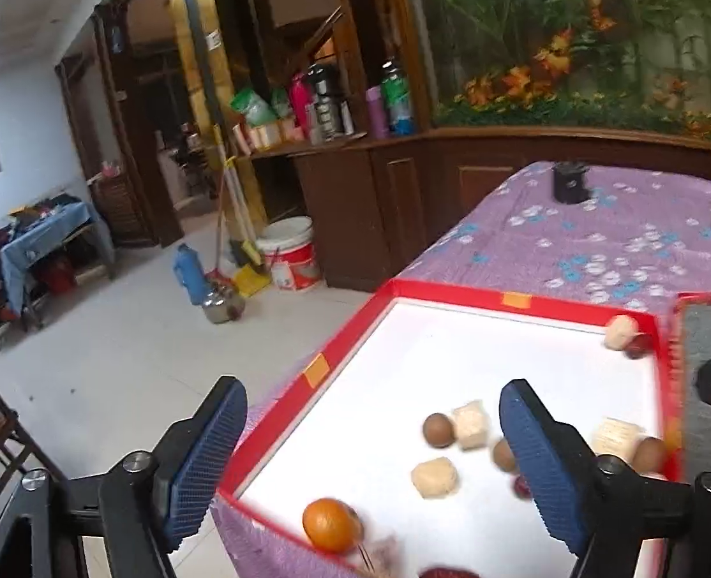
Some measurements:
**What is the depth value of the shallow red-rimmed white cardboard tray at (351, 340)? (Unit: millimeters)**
Approximately 343 millimeters

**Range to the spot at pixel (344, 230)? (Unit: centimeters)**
Approximately 184.9 centimeters

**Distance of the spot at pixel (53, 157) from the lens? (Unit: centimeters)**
Approximately 345.1 centimeters

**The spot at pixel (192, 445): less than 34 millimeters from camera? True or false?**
False

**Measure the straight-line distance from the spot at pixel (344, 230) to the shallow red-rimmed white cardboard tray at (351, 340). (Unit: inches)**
Approximately 60.7 inches

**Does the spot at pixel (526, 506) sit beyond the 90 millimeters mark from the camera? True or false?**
True

